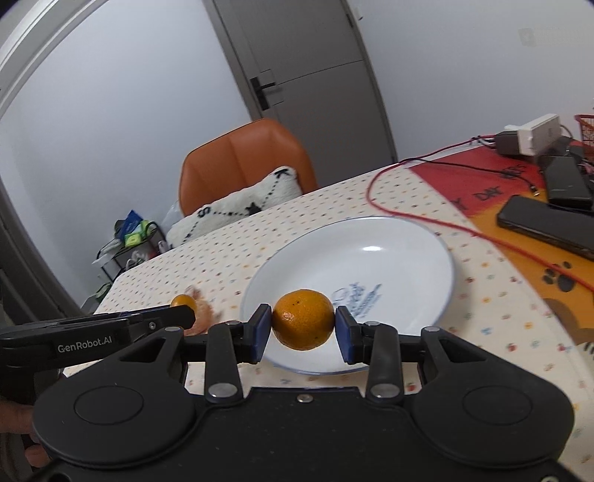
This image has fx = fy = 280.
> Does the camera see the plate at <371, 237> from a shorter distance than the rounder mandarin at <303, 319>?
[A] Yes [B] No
[B]
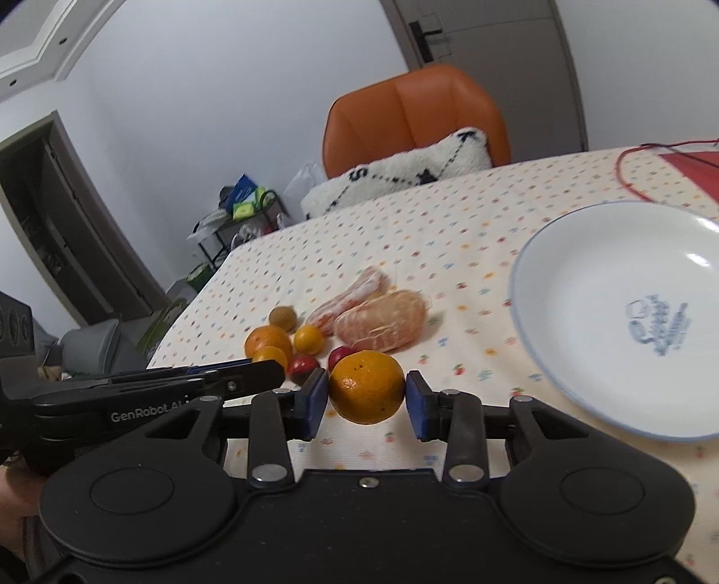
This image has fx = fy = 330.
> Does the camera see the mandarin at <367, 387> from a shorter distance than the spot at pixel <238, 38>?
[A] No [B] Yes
[B]
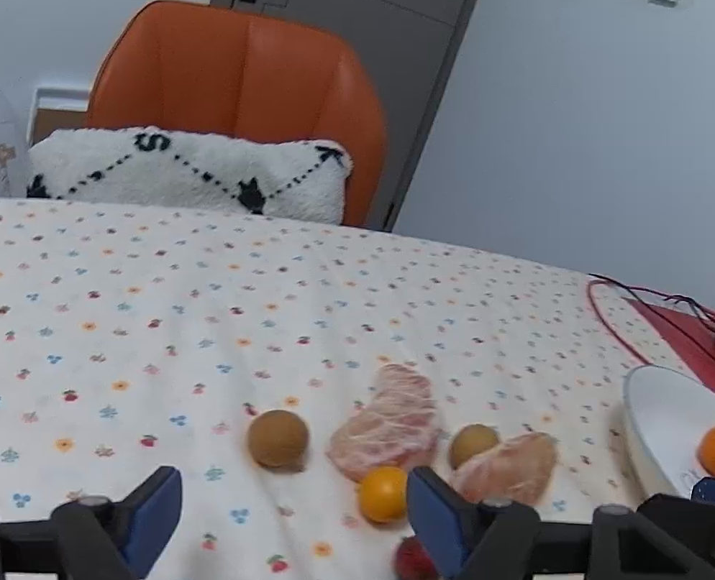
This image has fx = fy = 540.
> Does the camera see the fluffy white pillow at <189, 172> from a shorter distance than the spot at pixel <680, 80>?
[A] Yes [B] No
[A]
